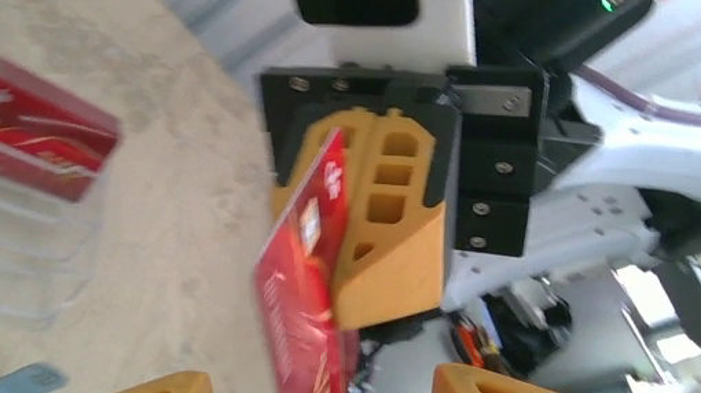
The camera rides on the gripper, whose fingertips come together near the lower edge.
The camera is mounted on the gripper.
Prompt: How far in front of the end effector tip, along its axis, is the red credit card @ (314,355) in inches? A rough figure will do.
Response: 1 inch

